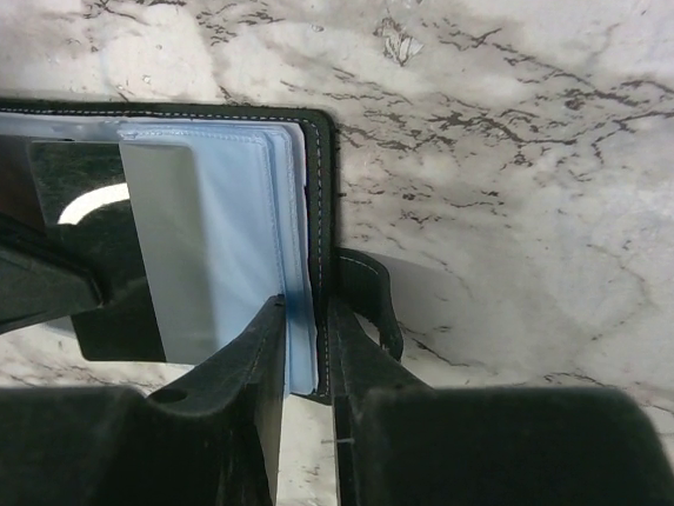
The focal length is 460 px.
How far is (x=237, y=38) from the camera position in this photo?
12.5 centimetres

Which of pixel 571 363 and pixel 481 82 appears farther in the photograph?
pixel 571 363

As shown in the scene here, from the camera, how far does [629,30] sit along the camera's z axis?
94 mm

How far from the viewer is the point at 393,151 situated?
0.123m

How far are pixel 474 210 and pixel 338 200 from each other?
0.127 feet

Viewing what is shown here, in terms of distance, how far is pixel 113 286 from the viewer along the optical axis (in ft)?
0.547

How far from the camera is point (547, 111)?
0.106 meters

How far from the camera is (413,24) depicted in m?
0.108

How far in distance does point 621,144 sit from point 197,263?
125 millimetres

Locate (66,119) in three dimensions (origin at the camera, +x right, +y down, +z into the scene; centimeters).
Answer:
(-8.9, -4.4, 14.8)

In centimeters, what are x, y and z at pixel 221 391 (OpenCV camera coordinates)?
(-1.9, 2.3, 7.6)

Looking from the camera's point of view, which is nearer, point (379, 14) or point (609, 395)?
point (609, 395)

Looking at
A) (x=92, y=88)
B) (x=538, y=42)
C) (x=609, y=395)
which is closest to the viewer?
(x=609, y=395)

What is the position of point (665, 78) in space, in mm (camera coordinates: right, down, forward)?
(68, -36, 95)

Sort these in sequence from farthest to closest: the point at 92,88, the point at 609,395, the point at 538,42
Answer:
1. the point at 92,88
2. the point at 538,42
3. the point at 609,395

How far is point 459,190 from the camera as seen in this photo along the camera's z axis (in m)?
0.121

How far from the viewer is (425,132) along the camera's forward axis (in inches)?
4.65

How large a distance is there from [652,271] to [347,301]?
8.1cm

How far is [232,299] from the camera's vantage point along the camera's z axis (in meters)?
0.156

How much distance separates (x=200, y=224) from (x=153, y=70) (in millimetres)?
49

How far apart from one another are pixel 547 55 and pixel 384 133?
1.64 inches

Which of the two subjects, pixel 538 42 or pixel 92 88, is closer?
pixel 538 42

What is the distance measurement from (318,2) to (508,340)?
10.6 centimetres
